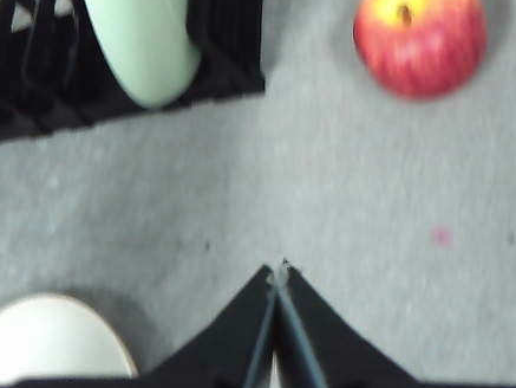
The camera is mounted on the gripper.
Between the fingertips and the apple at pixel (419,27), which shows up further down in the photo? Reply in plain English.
In the photo, the fingertips appear further down.

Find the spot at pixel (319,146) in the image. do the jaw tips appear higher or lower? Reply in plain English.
In the image, the jaw tips appear lower than the spot at pixel (319,146).

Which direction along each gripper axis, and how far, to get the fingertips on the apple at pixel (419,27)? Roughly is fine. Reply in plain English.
Should be 7 cm to the right, 4 cm up and 18 cm forward.

